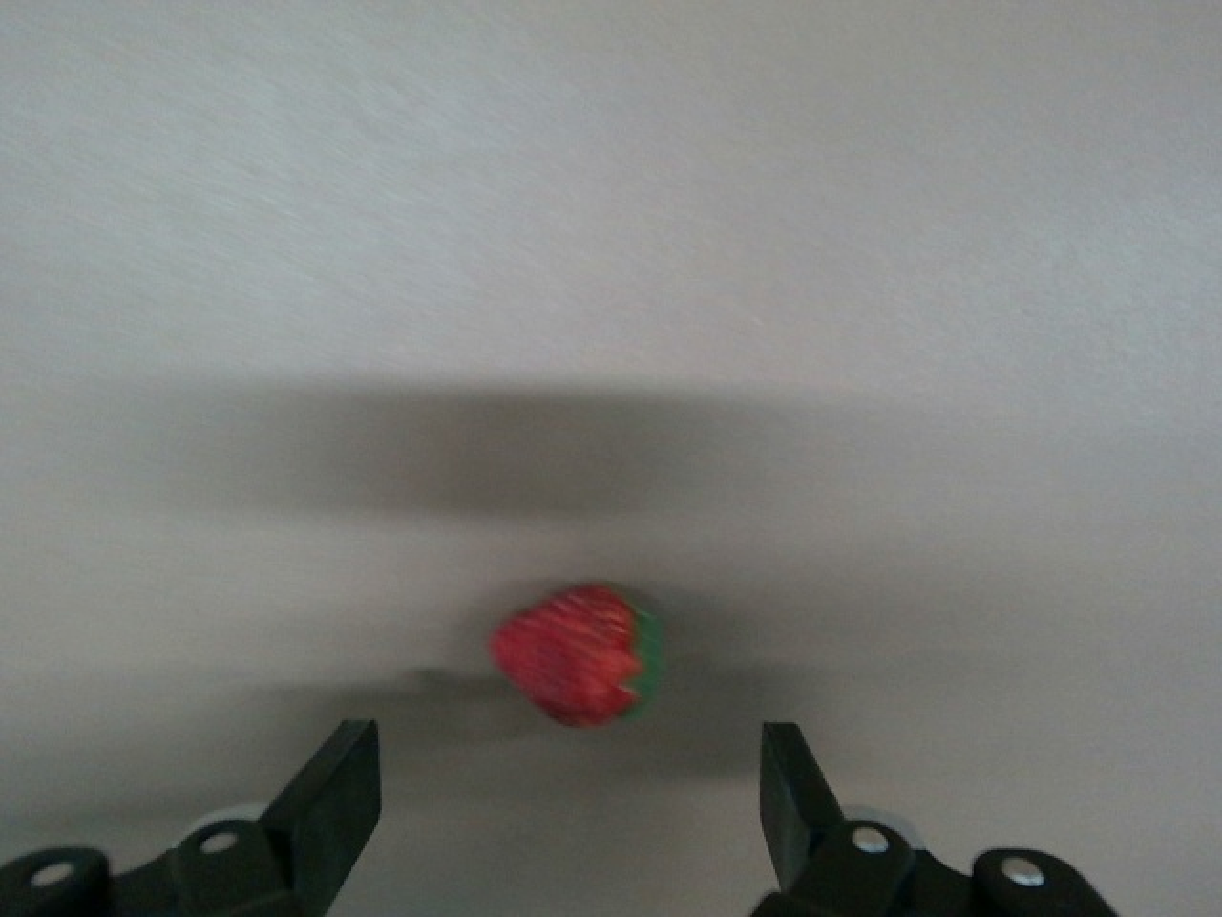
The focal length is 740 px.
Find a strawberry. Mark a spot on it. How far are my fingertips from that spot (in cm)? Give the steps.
Where the fingertips would meet: at (570, 746), depth ≈ 16.4 cm
Strawberry: at (579, 650), depth ≈ 17.1 cm
Ahead = object depth − fingertip depth = 17.1 − 16.4 = 0.7 cm
Right of the fingertips ≈ 0.2 cm
Down from the fingertips ≈ -2.0 cm
Total distance = √(ahead² + right² + down²) = √(0.7² + 0.2² + (-2.0)²) = 2.1 cm
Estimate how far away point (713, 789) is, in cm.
20.6
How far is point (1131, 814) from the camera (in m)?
0.240
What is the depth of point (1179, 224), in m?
0.202
